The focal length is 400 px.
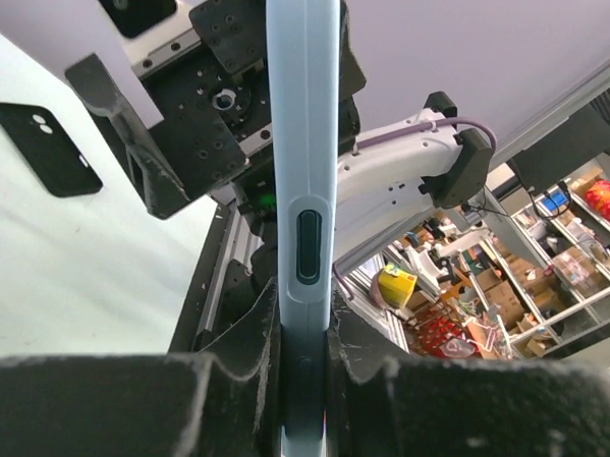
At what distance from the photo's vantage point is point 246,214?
0.366m

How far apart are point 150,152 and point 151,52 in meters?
0.107

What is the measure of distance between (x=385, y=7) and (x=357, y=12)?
0.047 m

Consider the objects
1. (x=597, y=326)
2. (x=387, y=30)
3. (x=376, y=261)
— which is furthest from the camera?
(x=597, y=326)

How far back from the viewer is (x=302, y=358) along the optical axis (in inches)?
3.95

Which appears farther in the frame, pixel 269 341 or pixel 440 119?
pixel 440 119

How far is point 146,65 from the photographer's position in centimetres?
24.1

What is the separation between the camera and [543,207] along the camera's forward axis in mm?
4256

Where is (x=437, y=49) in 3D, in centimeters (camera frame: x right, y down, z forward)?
(23.5, -31.8, 70.6)

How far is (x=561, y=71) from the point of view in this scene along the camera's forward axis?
2.420 ft

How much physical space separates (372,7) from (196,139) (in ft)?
1.875

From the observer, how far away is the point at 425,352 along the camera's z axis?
3.386 m

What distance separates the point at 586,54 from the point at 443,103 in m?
0.501

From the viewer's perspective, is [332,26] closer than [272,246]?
Yes

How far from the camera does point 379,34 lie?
688 millimetres

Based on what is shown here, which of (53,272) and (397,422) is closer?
(397,422)

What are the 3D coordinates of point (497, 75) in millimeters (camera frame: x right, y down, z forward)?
(358, -283, 735)

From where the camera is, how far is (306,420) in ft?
0.351

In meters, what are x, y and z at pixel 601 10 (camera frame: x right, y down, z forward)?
(0.511, -0.376, 0.684)

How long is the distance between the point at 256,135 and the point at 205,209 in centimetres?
52.5

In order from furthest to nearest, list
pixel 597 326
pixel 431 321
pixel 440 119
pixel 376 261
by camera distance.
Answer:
pixel 597 326, pixel 431 321, pixel 376 261, pixel 440 119

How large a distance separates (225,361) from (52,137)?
23.67 inches

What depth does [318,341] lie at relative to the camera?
0.324ft
